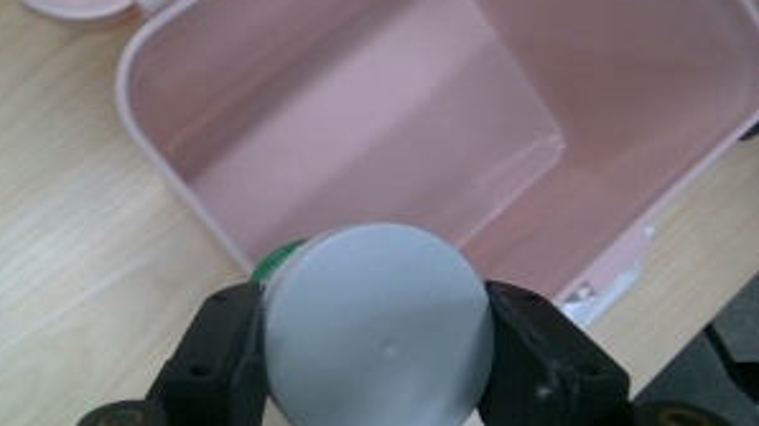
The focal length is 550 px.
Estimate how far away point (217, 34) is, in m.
0.212
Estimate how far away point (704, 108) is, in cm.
24.1
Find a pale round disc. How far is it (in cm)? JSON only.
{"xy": [380, 335], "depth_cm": 9.2}
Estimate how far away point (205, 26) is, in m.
0.194
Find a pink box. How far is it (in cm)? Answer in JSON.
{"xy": [500, 116], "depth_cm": 32.9}
